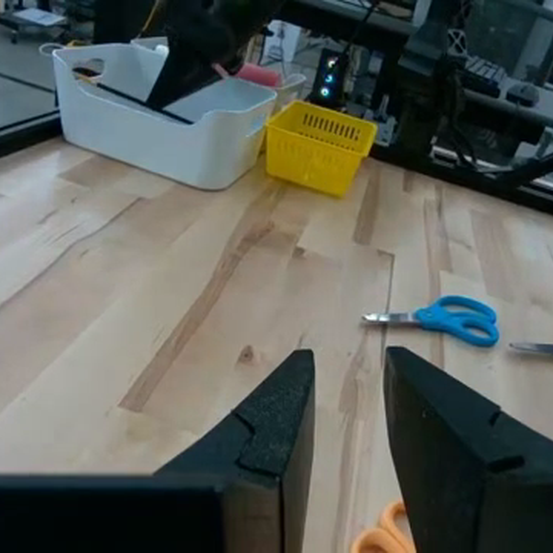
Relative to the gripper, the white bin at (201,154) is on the left.
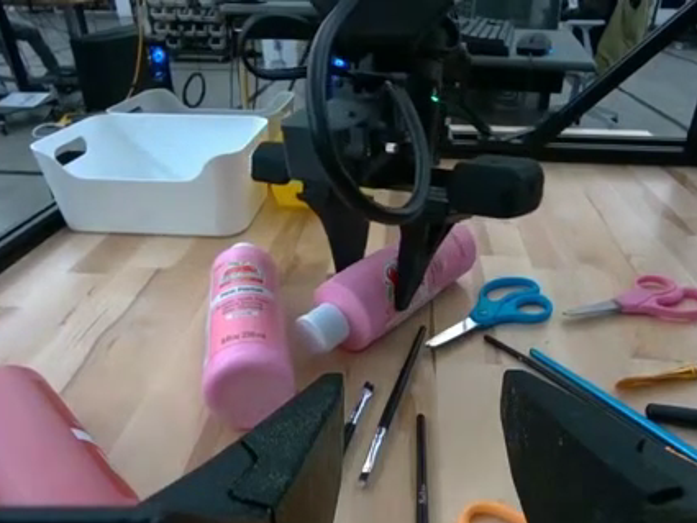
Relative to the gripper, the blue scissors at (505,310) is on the right.
